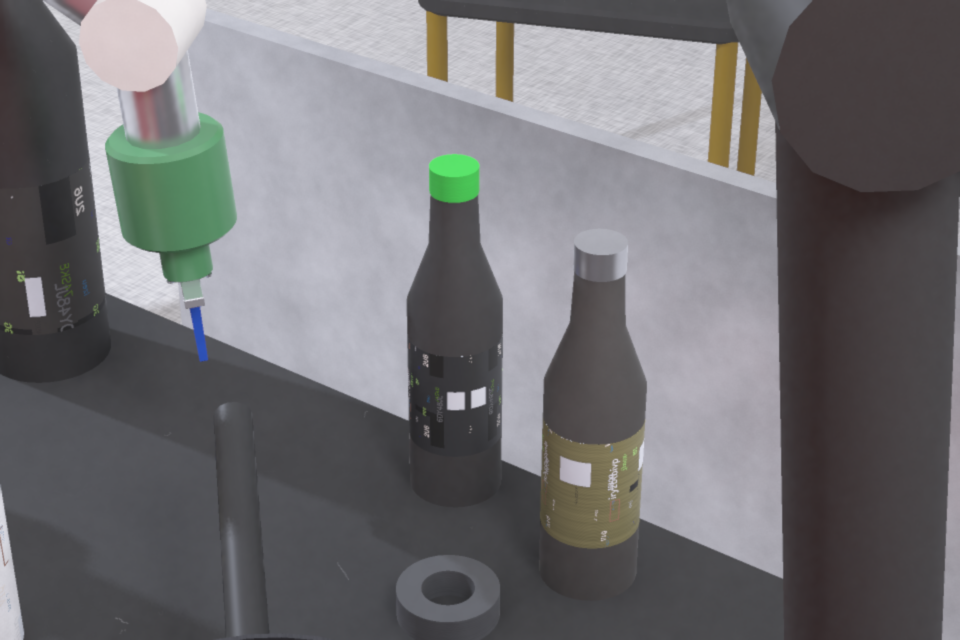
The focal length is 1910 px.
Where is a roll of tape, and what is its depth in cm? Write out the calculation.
Position in the image: (442, 583)
Endpoints: (396, 597), (499, 597)
Size in the image = 499 - 396 = 103 px
True size ≈ 6.1 cm
Depth = focal length · true size / size in the image = 1910 · 6.1 / 103 = 113.1 cm
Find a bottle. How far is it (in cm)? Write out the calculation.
Position in the image: (593, 433)
Endpoints: (543, 413), (644, 416)
Size in the image = √((644 - 543)² + (416 - 413)²) = 101 px
True size ≈ 5.8 cm
Depth = focal length · true size / size in the image = 1910 · 5.8 / 101 = 109.7 cm
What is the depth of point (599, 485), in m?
1.10
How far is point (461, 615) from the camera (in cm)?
110.8
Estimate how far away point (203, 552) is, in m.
1.19
